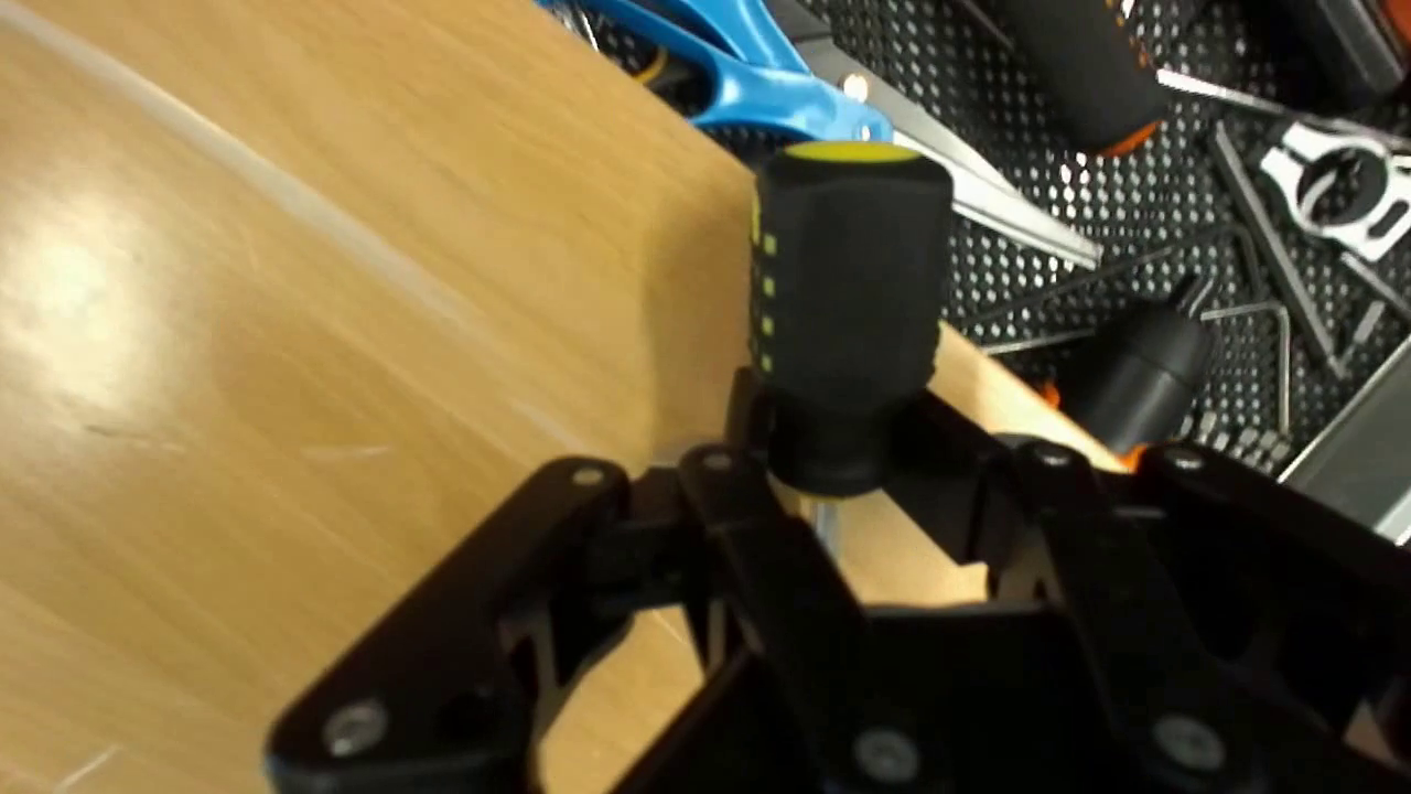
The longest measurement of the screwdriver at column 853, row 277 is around 0.063m.
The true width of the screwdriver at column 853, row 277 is 0.032m.
